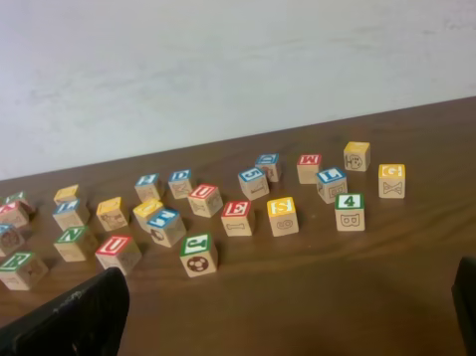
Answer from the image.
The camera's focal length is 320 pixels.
Would pushing the green-faced cube located at [350, 201] toward the green block located at [197, 245] send it rightward in this image? Answer in JSON.
Answer: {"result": "no"}
If you traced a finger across the picture starting from its left side, would it hit the green block located at [197, 245] after the green-faced cube located at [350, 201]? Answer in JSON.
Answer: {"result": "no"}
